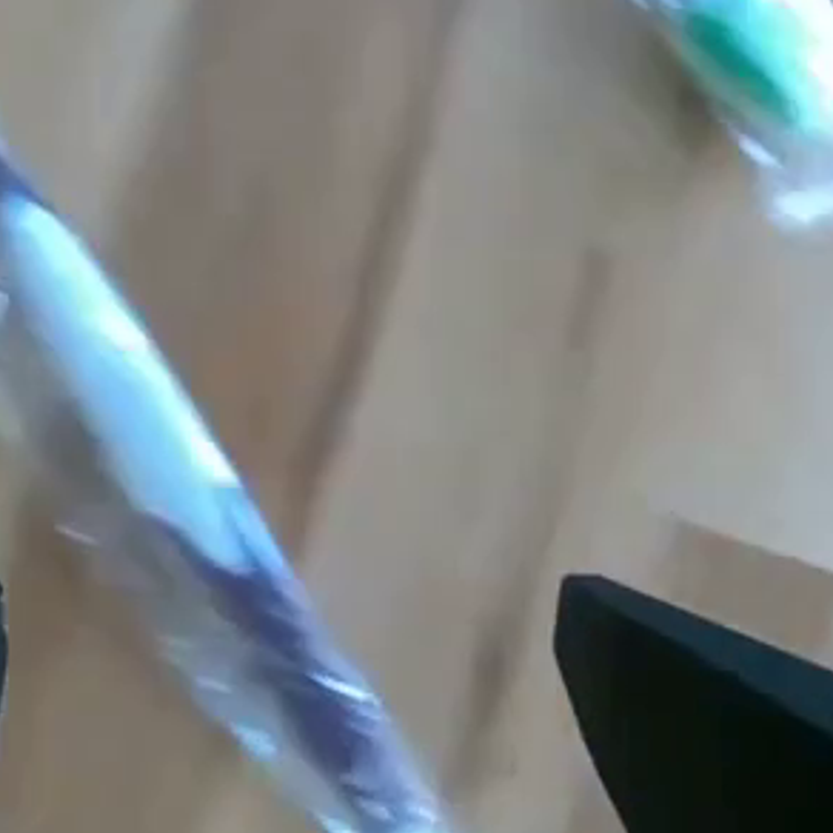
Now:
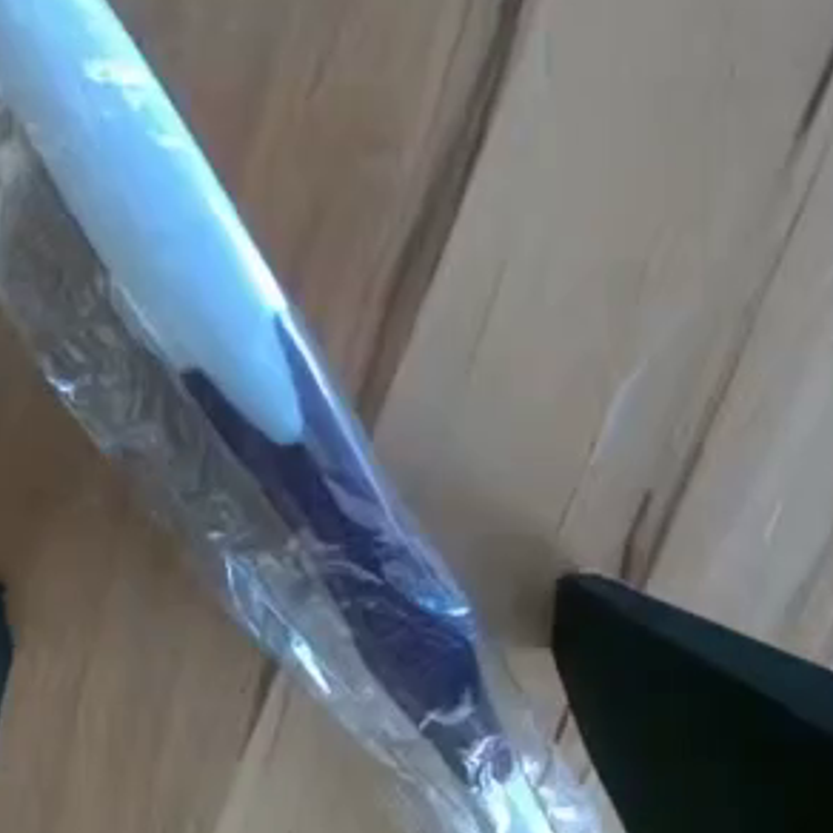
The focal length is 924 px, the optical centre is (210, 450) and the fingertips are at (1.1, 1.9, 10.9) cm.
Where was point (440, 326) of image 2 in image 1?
[347, 499]
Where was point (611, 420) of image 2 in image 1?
[470, 560]
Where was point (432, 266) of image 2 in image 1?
[331, 446]
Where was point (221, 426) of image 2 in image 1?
[190, 559]
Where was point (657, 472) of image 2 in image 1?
[512, 594]
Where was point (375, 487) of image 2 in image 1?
[301, 604]
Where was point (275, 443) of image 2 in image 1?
[226, 571]
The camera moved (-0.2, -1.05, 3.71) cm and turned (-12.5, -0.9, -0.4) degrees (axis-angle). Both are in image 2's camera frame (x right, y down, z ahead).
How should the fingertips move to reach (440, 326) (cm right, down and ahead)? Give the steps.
Match in image 1: (347, 499)
Lens distortion: small
With the camera's turn undone = (347, 499) rotated by (12.5, 0.9, 0.4) degrees = (364, 297)
Parallax in x = 364 - 440 = -76 px
Pixels from centre = 364 - 210 = 154 px
Depth = (focal length * move right - pixels from centre * move ahead) / parallax = (924 * (-0.2) - 154 * 3.71) / (-76) = (-184.8 - 571.34) / (-76) = -756.14 / (-76) = 9.9 cm
Right of the camera = (x - centre x) * depth / focal length = (440 - 210) * 9.9 / 924 = 2.5 cm
Down from the camera = (y - centre y) * depth / focal length = (326 - 450) * 9.9 / 924 = -1.3 cm
Offset = (right, down, depth) - fingertips = (2.5, -1.3, 9.9) - (1.1, 1.9, 10.9) = (1.4, -3.2, -1.0) cm
Between the fingers? no
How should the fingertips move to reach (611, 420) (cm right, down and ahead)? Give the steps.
Match in image 1: (470, 560)
Lens distortion: small
With the camera's turn undone = (470, 560) rotated by (12.5, 0.9, 0.4) degrees = (485, 360)
Parallax in x = 485 - 611 = -126 px
Pixels from centre = 485 - 210 = 275 px
Depth = (focal length * move right - pixels from centre * move ahead) / parallax = (924 * (-0.2) - 275 * 3.71) / (-126) = (-184.8 - 1020.25) / (-126) = -1205.05 / (-126) = 9.6 cm
Right of the camera = (x - centre x) * depth / focal length = (611 - 210) * 9.6 / 924 = 4.2 cm
Down from the camera = (y - centre y) * depth / focal length = (420 - 450) * 9.6 / 924 = -0.3 cm
Offset = (right, down, depth) - fingertips = (4.2, -0.3, 9.6) - (1.1, 1.9, 10.9) = (3.1, -2.2, -1.3) cm
Between the fingers? no
